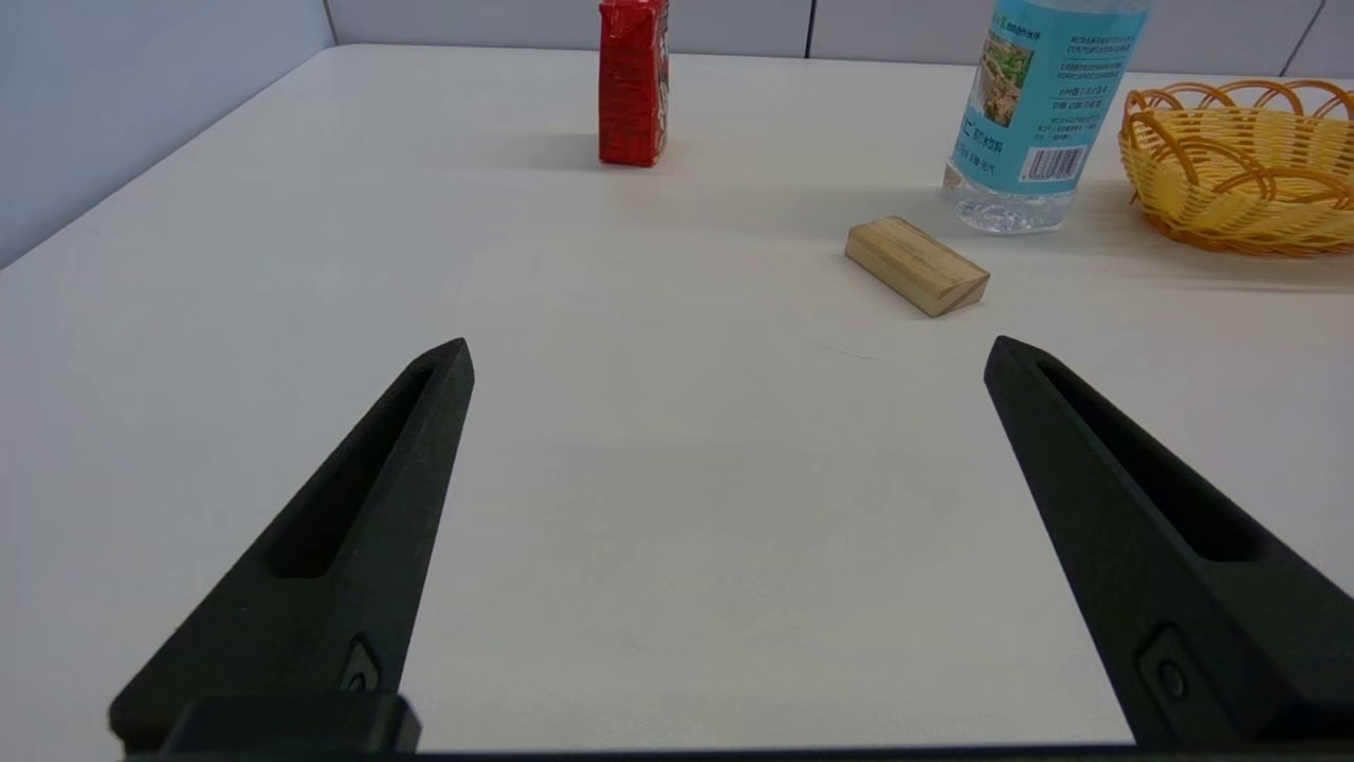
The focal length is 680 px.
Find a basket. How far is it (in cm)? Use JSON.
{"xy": [1252, 199], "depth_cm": 31.9}
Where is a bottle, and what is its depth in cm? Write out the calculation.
Location: (1060, 43)
Edges: (972, 86), (1099, 125)
Apparent size = √((1099 - 972)² + (125 - 86)²) = 133 px
Physical size ≈ 6.2 cm
Distance from the camera = focal length · physical size / apparent size = 680 · 6.2 / 133 = 31.7 cm
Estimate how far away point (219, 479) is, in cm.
21.9
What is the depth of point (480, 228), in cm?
34.8
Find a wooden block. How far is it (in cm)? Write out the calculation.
Location: (904, 257)
Edges: (853, 227), (973, 303)
Apparent size = √((973 - 853)² + (303 - 227)²) = 142 px
Physical size ≈ 6.6 cm
Distance from the camera = focal length · physical size / apparent size = 680 · 6.6 / 142 = 31.6 cm
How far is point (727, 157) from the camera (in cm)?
42.6
